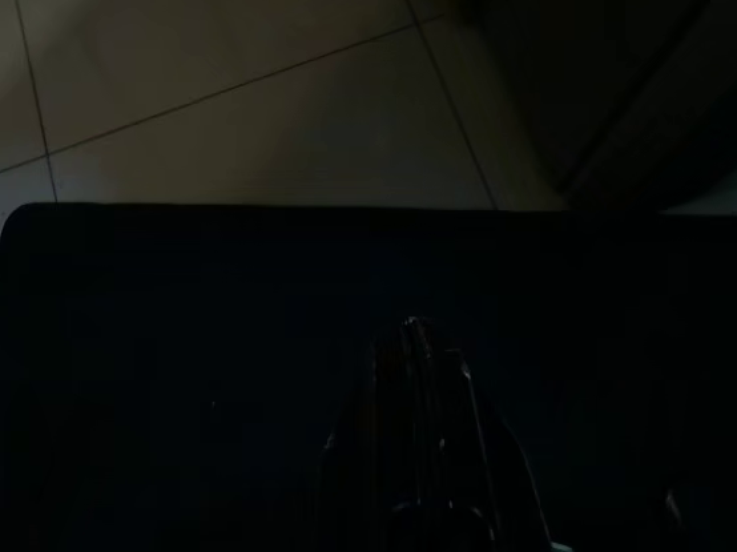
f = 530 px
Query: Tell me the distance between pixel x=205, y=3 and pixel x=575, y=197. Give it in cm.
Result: approx 63.5 cm
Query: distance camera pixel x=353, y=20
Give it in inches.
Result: It's 31.7 in away.
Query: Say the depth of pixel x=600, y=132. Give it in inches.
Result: About 19.3 in.
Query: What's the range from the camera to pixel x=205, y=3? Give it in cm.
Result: About 82.7 cm from the camera.
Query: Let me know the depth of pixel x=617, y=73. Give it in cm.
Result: It's about 43.1 cm away.
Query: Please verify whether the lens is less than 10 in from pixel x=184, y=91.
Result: no
